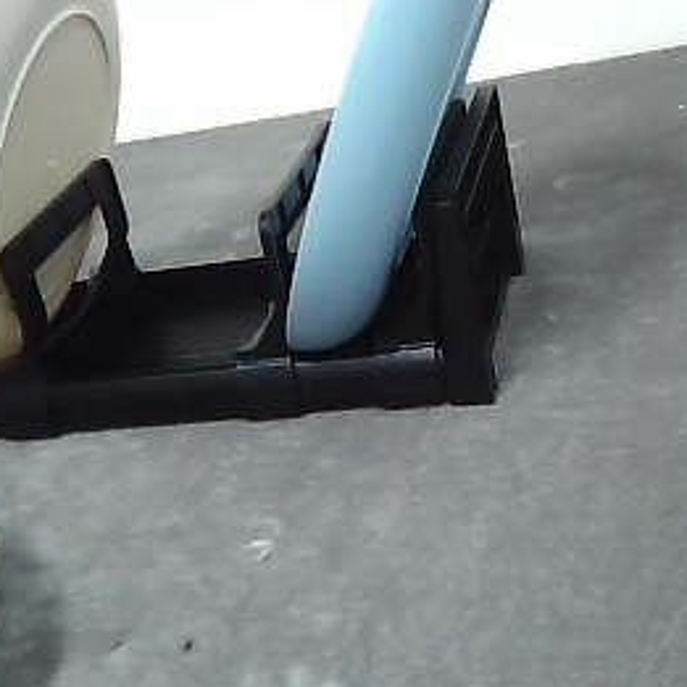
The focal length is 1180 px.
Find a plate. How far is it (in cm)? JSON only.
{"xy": [414, 51], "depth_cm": 33.9}
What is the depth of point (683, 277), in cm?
46.4
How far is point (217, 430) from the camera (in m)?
0.45
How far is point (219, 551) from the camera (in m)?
0.39
